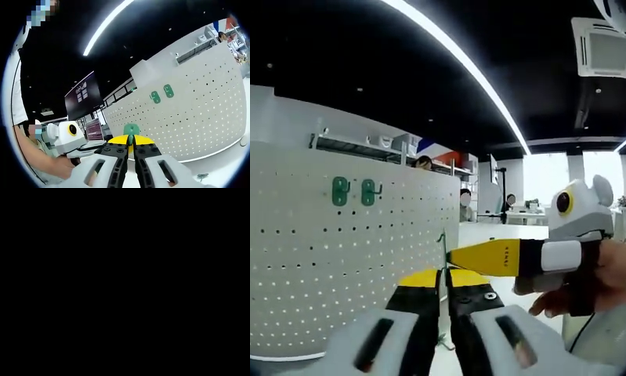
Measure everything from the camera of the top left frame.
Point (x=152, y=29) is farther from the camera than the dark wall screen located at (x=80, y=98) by 3 feet.
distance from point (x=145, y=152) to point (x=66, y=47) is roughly 8 feet
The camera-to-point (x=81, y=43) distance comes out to 5 feet.
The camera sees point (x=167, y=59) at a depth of 8 feet.
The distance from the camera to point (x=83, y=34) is 4 feet.
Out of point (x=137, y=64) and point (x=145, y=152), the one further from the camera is point (x=137, y=64).
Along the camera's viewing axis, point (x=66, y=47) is 4 feet out.
